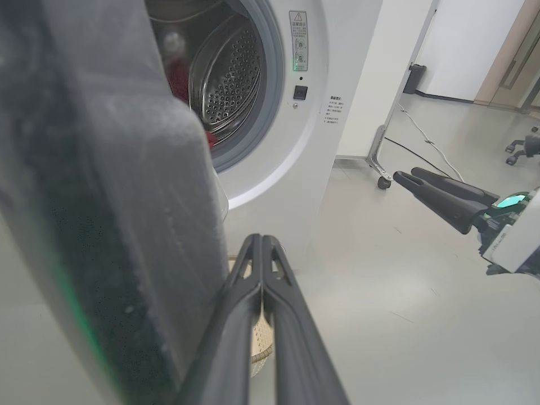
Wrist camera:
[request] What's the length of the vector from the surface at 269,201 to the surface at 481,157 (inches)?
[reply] approx 70.1 in
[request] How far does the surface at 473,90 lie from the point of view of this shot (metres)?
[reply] Looks like 2.769 m.
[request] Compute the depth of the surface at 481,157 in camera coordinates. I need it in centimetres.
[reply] It's 168.3 cm away.
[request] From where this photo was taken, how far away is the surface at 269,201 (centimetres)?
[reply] 52.0 cm from the camera.
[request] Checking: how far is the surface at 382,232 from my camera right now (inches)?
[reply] The depth is 35.8 in.
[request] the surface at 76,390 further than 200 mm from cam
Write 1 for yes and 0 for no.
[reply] 1
